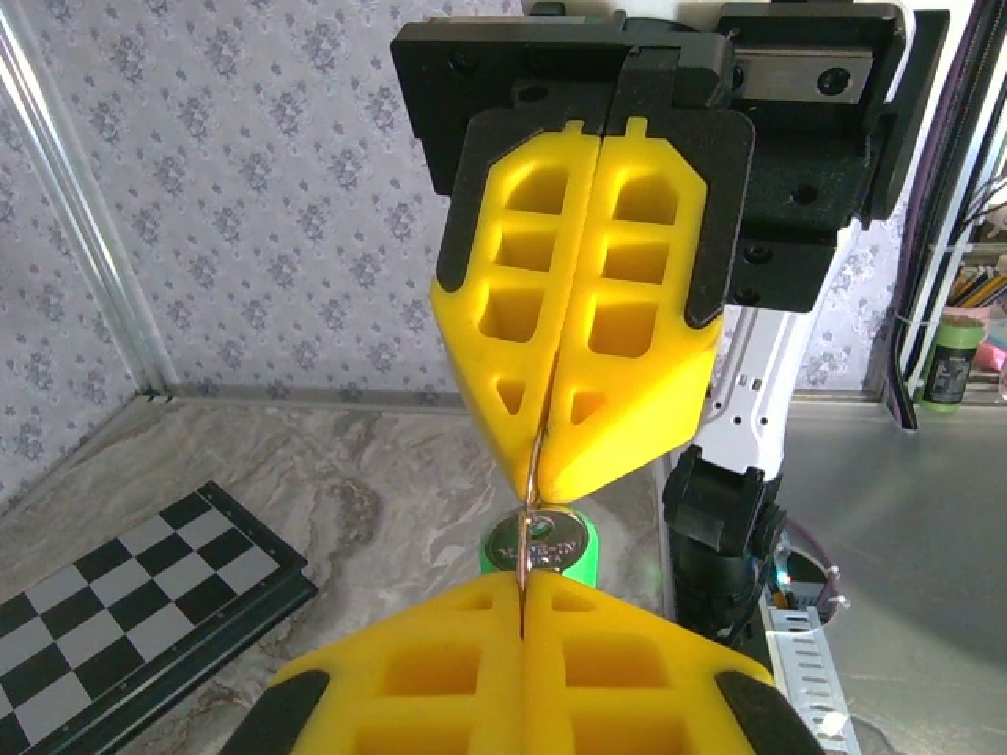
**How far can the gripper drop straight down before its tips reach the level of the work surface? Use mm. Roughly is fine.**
388 millimetres

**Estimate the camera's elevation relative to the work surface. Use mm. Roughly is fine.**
468 millimetres

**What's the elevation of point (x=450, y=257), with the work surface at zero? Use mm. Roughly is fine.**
426 millimetres

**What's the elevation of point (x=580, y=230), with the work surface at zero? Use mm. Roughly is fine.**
430 millimetres

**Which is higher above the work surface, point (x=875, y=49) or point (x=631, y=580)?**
point (x=875, y=49)

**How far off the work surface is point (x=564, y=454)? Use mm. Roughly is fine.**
403 millimetres

